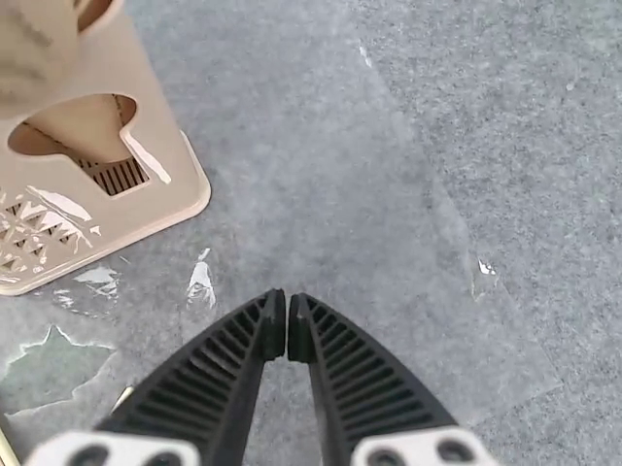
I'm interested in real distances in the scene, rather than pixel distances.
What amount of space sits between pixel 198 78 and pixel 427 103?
6.69 inches

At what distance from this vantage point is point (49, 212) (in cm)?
21.4

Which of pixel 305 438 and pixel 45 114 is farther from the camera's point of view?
pixel 305 438

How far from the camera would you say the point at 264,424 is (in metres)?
0.249

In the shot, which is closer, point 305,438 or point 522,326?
point 305,438

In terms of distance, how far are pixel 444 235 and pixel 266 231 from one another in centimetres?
11.8

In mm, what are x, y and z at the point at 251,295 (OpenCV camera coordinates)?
(-43, 39, 272)

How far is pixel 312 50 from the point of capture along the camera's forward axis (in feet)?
1.106

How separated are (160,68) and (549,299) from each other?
1.031 feet

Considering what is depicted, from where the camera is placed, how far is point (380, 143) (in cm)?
31.2

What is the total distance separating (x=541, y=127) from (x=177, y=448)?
0.330 m

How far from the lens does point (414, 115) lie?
0.321 metres

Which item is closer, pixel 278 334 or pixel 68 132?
pixel 278 334

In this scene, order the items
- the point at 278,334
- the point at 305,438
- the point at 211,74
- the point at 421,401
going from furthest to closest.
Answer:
the point at 211,74 > the point at 305,438 > the point at 278,334 > the point at 421,401

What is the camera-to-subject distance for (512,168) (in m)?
0.309

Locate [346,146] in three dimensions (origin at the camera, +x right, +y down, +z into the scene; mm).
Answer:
(18, -62, 310)

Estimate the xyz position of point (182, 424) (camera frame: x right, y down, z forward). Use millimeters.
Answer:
(-25, 35, 81)

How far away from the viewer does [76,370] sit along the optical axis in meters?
0.254

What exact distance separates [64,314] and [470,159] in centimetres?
28.3

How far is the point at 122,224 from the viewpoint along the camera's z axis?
26.1 cm

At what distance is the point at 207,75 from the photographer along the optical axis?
0.326 metres

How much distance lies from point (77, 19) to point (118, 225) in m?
0.143

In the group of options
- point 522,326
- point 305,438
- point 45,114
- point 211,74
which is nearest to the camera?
point 45,114
